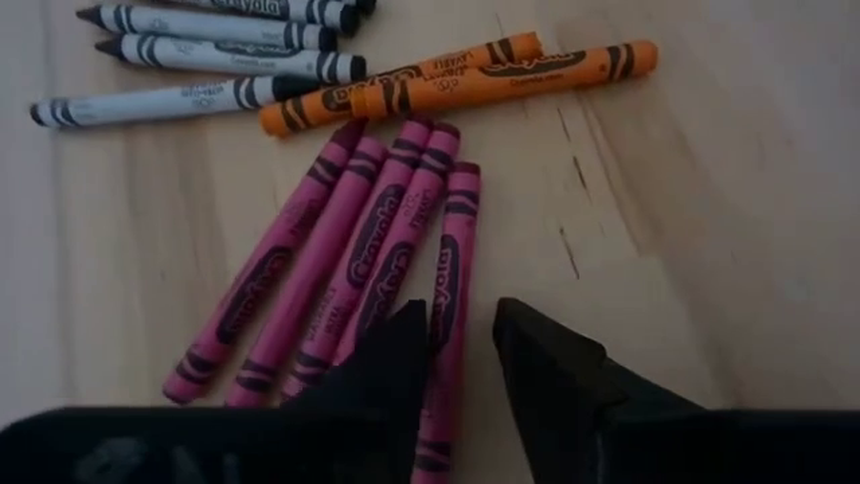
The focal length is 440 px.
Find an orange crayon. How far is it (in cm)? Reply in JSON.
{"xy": [608, 65], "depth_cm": 11.6}
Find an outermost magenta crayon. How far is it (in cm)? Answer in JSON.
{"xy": [264, 269], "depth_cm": 11.3}
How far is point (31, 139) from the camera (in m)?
0.139
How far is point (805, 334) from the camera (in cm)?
10.1
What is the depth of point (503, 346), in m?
0.104
